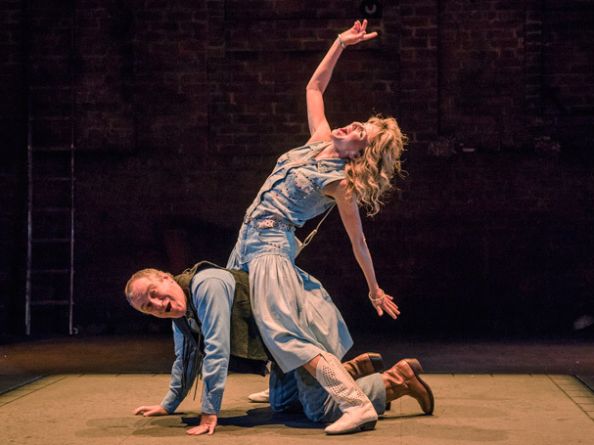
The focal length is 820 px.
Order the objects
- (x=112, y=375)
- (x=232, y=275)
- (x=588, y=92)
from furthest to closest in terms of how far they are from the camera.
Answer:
(x=588, y=92), (x=112, y=375), (x=232, y=275)

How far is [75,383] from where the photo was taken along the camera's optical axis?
503 centimetres

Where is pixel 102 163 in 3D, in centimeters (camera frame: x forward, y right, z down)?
(864, -204, -61)

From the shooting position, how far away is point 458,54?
27.6 ft

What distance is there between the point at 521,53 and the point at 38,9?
501cm

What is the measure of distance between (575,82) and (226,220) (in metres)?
3.84

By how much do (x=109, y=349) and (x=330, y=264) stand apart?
2503 mm

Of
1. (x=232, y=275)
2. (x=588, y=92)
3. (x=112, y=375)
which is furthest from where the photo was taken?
(x=588, y=92)

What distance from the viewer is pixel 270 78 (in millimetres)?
8491

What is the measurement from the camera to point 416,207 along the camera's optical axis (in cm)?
843

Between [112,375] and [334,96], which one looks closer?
[112,375]

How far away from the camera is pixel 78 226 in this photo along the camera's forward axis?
342 inches

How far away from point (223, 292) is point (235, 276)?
0.19 metres

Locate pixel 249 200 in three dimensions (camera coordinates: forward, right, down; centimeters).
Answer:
(853, -50, -23)

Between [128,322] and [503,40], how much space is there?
15.9 feet

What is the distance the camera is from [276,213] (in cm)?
377

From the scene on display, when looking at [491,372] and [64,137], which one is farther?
[64,137]

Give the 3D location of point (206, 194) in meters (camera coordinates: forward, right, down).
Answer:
(8.58, -0.94, -0.30)

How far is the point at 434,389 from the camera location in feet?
15.6

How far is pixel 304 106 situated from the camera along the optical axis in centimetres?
855

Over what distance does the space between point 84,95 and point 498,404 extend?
5.94m

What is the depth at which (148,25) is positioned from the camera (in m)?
8.59
